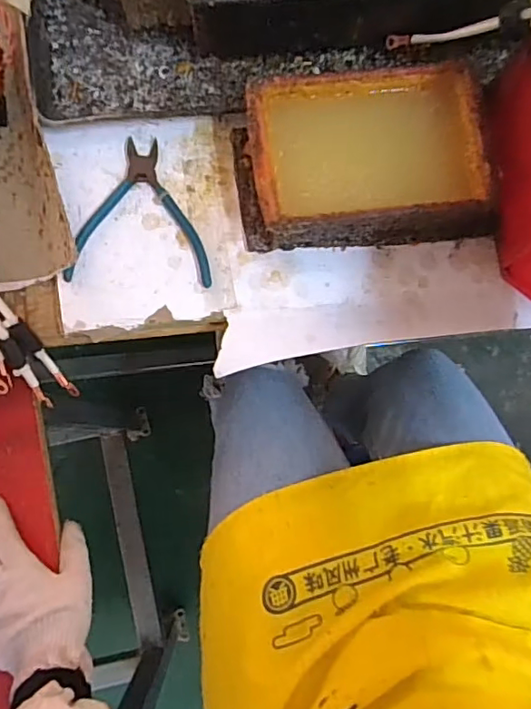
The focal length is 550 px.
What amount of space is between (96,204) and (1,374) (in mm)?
181

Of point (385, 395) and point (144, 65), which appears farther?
point (385, 395)

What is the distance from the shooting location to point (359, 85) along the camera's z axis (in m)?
0.470

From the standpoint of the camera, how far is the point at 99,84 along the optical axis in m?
0.521

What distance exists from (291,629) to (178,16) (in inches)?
21.46

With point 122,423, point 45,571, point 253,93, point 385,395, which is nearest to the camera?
point 253,93

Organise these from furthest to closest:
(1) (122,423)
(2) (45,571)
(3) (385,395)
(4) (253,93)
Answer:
(1) (122,423), (3) (385,395), (2) (45,571), (4) (253,93)

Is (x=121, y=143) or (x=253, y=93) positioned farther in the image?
(x=121, y=143)

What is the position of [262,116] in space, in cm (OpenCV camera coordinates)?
(-0.2, -19.8, 45.7)

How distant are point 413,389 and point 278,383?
0.497 ft

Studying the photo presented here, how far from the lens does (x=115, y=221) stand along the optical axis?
1.657 ft

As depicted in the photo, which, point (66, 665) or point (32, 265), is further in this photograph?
point (32, 265)

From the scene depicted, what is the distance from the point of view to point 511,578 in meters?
0.467

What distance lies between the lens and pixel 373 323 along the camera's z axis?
1.625 ft

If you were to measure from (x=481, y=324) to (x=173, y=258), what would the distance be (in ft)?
0.951

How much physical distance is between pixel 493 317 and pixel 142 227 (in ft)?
1.098

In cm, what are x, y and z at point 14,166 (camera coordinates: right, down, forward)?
(-24.0, -18.1, 53.2)

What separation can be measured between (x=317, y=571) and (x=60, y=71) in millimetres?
520

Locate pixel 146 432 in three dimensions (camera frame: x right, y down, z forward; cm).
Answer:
(-25.9, 17.0, 120.1)

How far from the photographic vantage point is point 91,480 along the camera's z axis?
1.255 m

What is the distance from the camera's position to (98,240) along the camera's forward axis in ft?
1.646

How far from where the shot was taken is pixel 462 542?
0.491 metres

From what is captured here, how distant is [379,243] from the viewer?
0.510 meters
